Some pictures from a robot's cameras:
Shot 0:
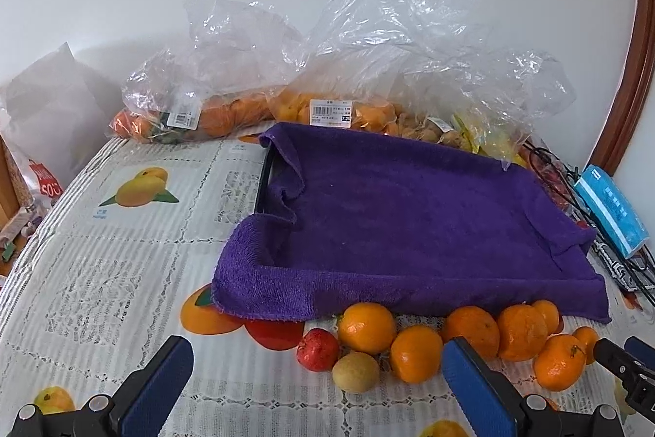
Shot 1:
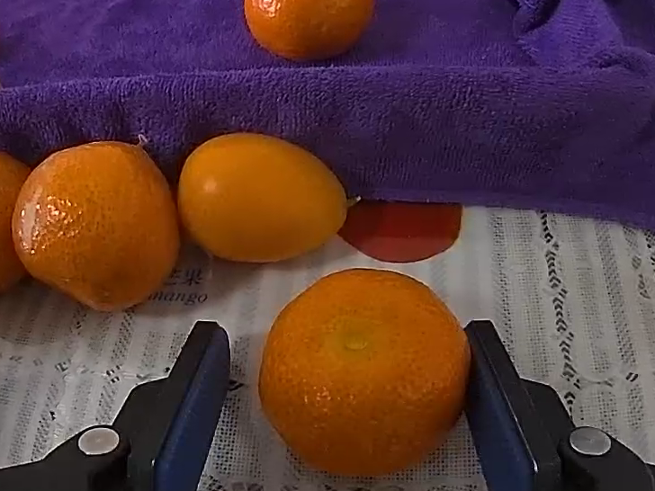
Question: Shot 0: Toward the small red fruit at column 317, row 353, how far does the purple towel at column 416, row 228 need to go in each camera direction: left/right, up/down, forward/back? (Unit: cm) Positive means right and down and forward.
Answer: -8.9, 7.6, -10.2

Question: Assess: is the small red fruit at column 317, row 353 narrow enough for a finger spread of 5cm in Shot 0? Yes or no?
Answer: yes

